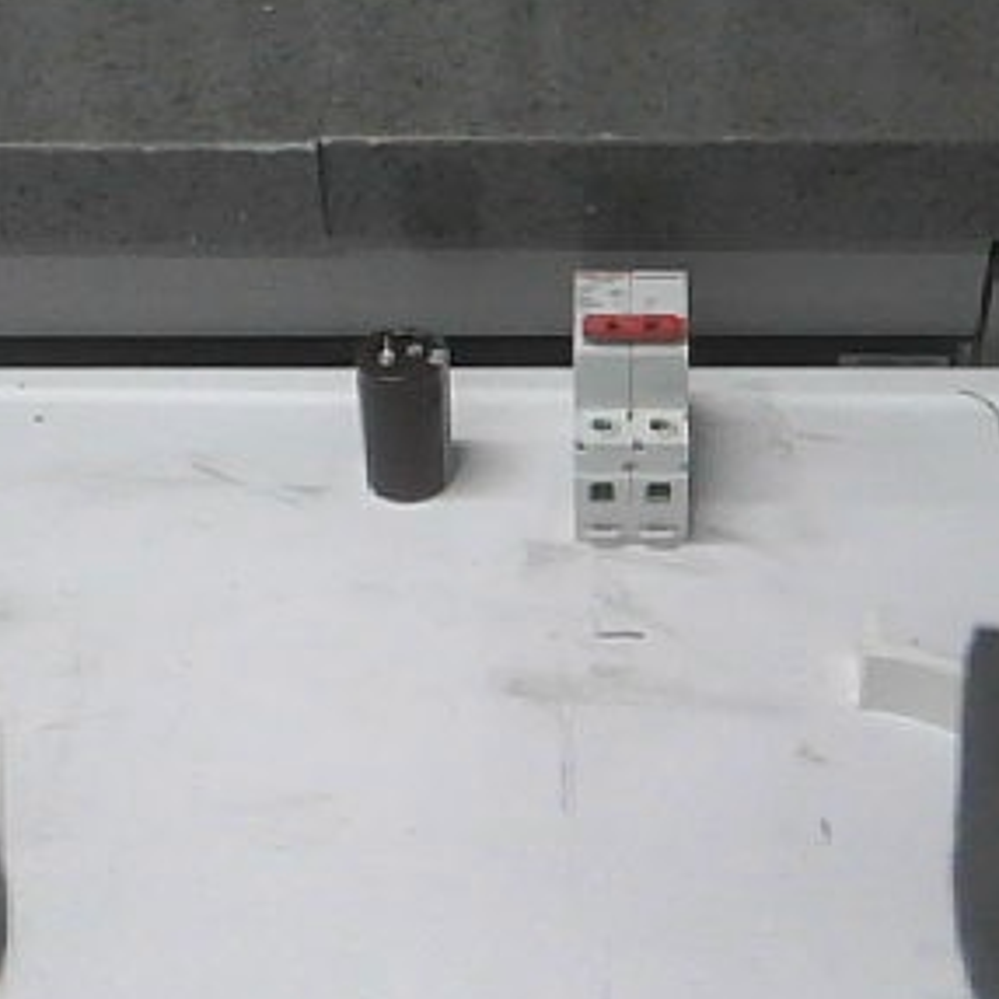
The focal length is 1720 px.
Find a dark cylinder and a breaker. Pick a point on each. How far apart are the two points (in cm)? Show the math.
Dark cylinder: pixel (396, 361), depth: about 54.5 cm
Breaker: pixel (630, 316), depth: about 52.0 cm
Difference in the image plane: about 7.3 cm
Depth difference = 54.5 - 52.0 = 2.5 cm
Total distance = sqrt(difference in the image plane^2 + depth difference^2) = sqrt(7.3^2 + 2.5^2) = 7.7 cm
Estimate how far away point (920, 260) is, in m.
0.591
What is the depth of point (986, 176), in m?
0.554
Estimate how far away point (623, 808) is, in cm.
45.8
